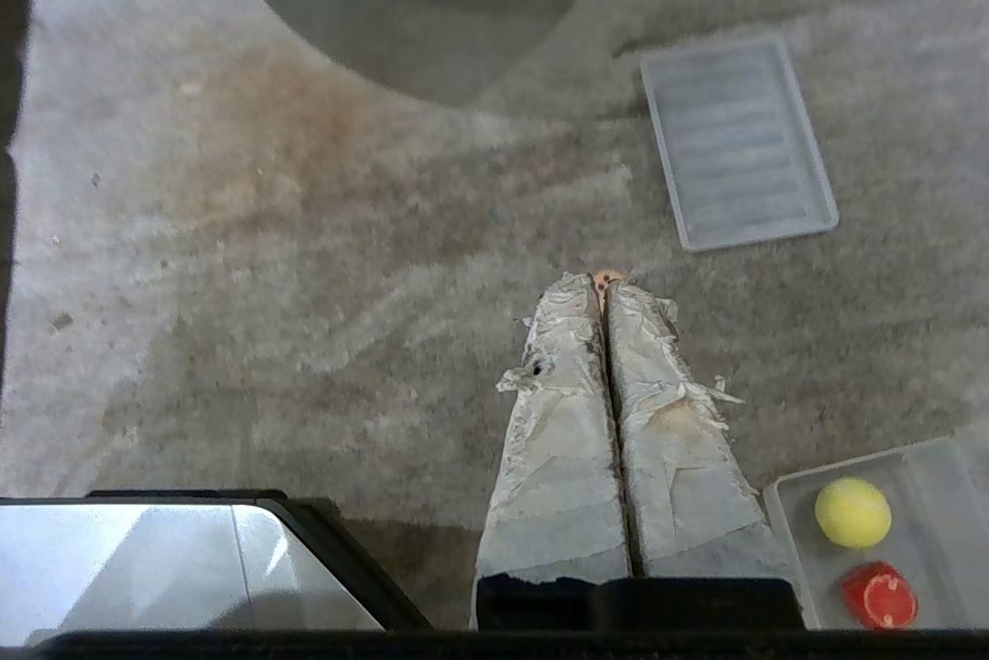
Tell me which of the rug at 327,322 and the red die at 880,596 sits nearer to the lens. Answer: The red die
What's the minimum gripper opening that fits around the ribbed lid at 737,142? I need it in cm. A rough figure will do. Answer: ~18 cm
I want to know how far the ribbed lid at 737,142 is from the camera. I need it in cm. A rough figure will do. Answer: ~71 cm
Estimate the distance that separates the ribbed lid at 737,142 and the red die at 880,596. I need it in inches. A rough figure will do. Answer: ~20 in
